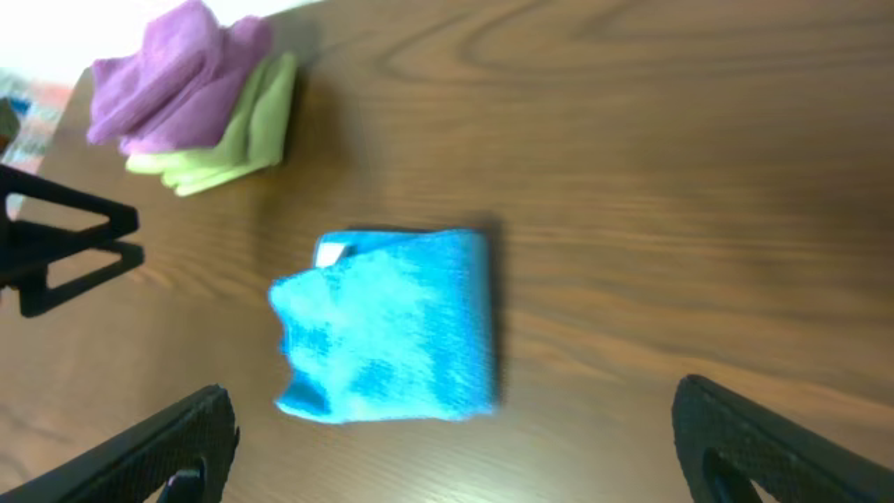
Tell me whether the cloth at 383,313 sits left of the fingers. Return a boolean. True
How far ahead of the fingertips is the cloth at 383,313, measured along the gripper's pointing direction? Estimated 178 mm.
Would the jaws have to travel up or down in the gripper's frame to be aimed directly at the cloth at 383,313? You'd move down.
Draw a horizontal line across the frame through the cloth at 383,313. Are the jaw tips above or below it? In the frame, the jaw tips are below the cloth at 383,313.
